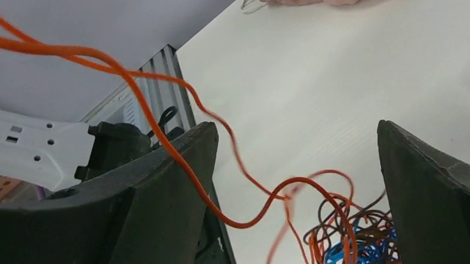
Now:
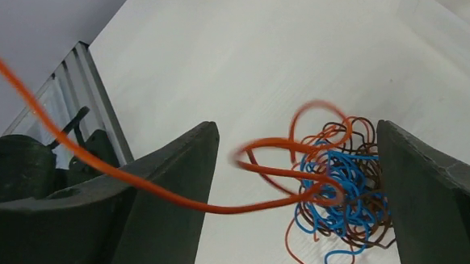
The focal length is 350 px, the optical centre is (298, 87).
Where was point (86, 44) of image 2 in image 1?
[173, 48]
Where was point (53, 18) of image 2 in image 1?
[152, 22]
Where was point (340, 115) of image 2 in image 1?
hidden
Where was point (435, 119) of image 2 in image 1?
out of view
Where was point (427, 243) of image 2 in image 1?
on the gripper
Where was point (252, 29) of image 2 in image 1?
[329, 67]
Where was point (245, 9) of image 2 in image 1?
[326, 48]
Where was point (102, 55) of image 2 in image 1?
[188, 61]
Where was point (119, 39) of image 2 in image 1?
[205, 50]
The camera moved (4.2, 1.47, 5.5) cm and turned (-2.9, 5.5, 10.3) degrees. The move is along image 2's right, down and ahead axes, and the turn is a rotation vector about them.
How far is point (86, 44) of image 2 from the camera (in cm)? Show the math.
Match in image 1: (173, 48)
Lens distortion: small
Corrected for the turn = (173, 48) rotated by (2.9, -5.5, -10.3) degrees = (126, 55)
Shift in x = 126 - 86 = 40 px
Pixels from centre = 126 - 298 = -172 px
Depth = (focal length · move right - pixels from centre · move ahead) / shift = (350 · 4.2 - (-172) · 5.5) / 40 = (1470 - (-946)) / 40 = 2416 / 40 = 60.4 cm
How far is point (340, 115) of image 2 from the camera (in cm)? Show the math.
Match in image 1: hidden, so can't triangulate
Depth ≈ 30.8 cm
